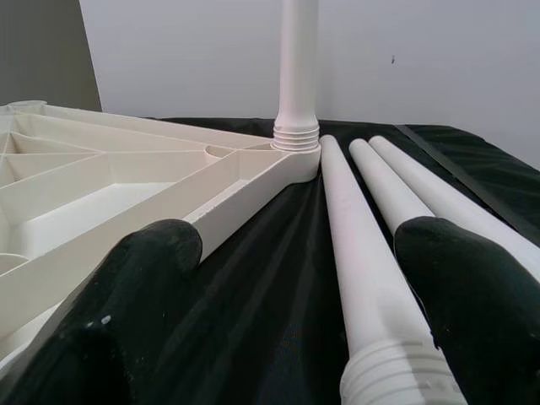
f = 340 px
Operator: Compute the norm of the vector from the spot at x=149, y=272 to the spot at x=269, y=206. Answer in inches. A rough figure will do.
Robot: 9 in
Operator: Please report the distance between the lens and the spot at x=251, y=219. Answer in inches. A rough figure will do.
Robot: 11 in
Operator: What margin of depth does the spot at x=14, y=116 have over the spot at x=499, y=272? Answer in inches. A rough figure will do.
Robot: 17 in
Operator: Give me the depth of the spot at x=83, y=164. Answer in inches. A rough figure will do.
Robot: 13 in
